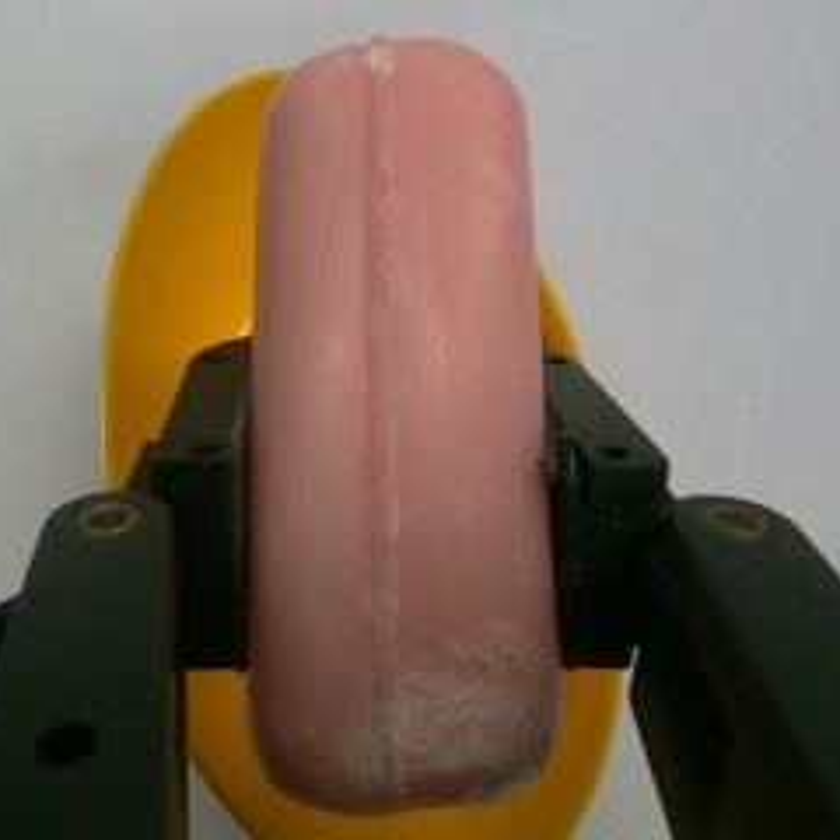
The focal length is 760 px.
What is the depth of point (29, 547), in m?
0.154
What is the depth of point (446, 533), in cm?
6.4
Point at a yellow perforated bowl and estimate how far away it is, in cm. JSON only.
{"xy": [187, 250], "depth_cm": 12.6}
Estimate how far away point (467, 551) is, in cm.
6.4
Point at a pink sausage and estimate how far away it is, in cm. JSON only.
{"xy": [404, 677], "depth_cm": 6.2}
